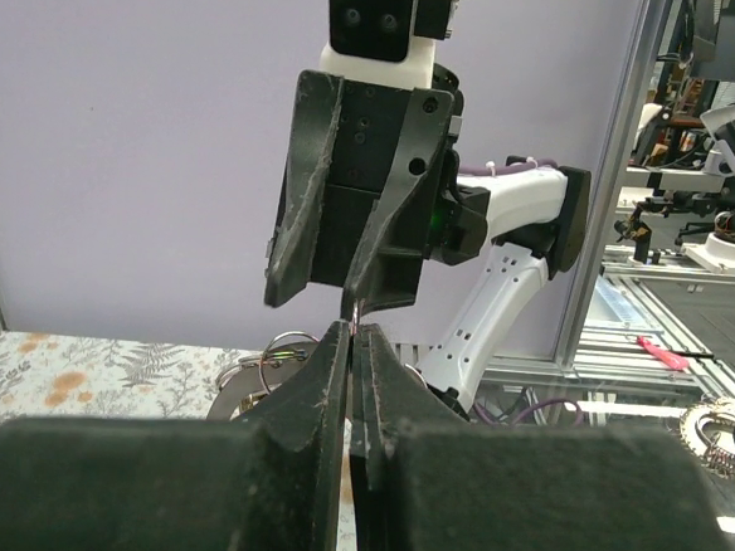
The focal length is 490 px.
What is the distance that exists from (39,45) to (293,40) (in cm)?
37.4

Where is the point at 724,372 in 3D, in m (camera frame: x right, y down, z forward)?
(0.620, 0.169, 0.847)

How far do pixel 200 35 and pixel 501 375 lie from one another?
69.4 cm

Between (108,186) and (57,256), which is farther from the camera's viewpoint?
(57,256)

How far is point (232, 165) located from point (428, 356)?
437 mm

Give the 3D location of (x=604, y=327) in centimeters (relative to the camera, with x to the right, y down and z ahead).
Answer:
(46.9, 10.3, 96.7)

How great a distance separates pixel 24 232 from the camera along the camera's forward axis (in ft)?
2.689

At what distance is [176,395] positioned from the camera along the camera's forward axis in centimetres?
71.3

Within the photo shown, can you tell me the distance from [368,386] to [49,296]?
0.962m

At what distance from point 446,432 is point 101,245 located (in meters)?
0.915

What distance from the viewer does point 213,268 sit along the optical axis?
82.9 cm

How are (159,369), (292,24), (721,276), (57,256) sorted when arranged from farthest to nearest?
(721,276) > (57,256) > (159,369) > (292,24)

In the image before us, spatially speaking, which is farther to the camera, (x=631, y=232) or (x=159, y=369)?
(x=631, y=232)

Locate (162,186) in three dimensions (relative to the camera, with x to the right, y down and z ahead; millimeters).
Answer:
(-327, -142, 776)

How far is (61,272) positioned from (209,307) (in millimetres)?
268

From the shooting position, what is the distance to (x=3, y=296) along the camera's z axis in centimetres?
87.3

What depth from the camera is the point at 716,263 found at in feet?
4.002

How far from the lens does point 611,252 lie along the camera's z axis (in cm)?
130.9

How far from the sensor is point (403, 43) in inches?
9.22

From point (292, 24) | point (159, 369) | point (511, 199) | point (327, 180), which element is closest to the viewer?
point (327, 180)

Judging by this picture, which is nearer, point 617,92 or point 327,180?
point 327,180

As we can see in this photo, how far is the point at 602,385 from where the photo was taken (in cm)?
81.4

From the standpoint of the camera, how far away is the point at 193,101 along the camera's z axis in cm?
71.9
